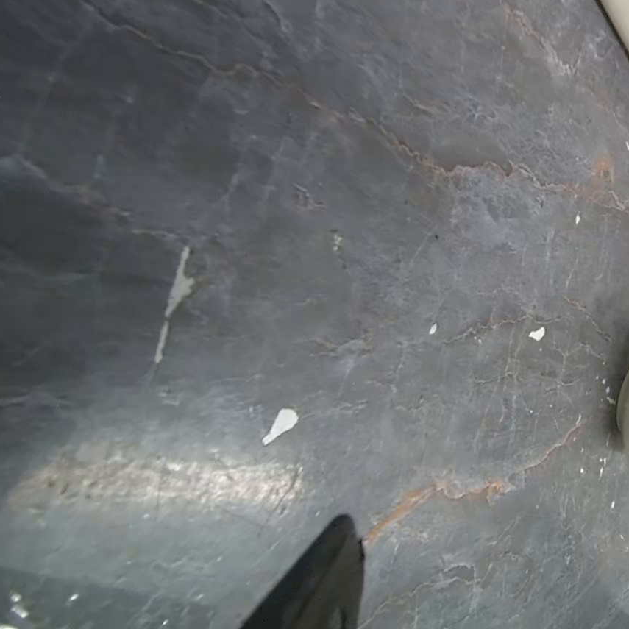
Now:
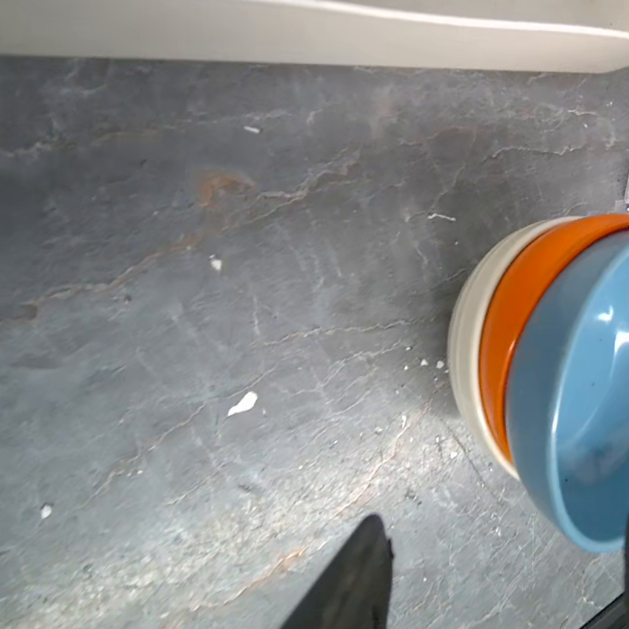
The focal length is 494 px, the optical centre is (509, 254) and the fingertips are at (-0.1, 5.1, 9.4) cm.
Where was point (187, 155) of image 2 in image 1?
[603, 135]
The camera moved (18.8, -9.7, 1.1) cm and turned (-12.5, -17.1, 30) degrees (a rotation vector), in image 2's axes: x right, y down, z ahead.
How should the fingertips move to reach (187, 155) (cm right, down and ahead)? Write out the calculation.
Same point in image 1: (603, 135)
Lens distortion: small
With the camera's turn undone = (603, 135) rotated by (12.5, 17.1, -30) degrees = (659, -81)
Shift in x = 659 - 187 = 472 px
Pixels from centre = 659 - 509 = 150 px
Depth = (focal length * move right - pixels from centre * move ahead) / shift = (494 * 18.8 - 150 * 1.1) / 472 = (9287.2 - 165) / 472 = 9122.2 / 472 = 19.3 cm
Right of the camera ≈ -12.6 cm
Down from the camera ≈ -3.6 cm
From the fingertips = (right, down, depth) - fingertips = (-12.6, -3.6, 19.3) - (-0.1, 5.1, 9.4) = (-12.5, -8.7, 9.9) cm
Is that point where the fingertips would close? no
